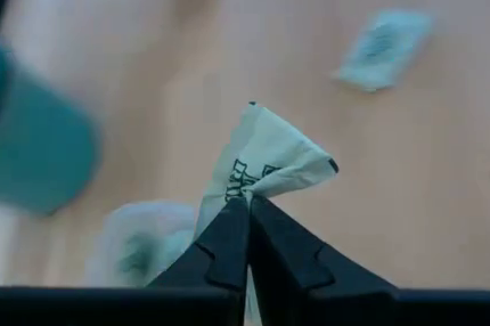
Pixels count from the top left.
Which way should the camera pan to push the pale Stevia packet at 390,41 out of the frame as quickly as possible: right or left? Answer: Left.
Which side of centre, right or left, is the only one the pale Stevia packet at 390,41 is present in? Answer: Right.
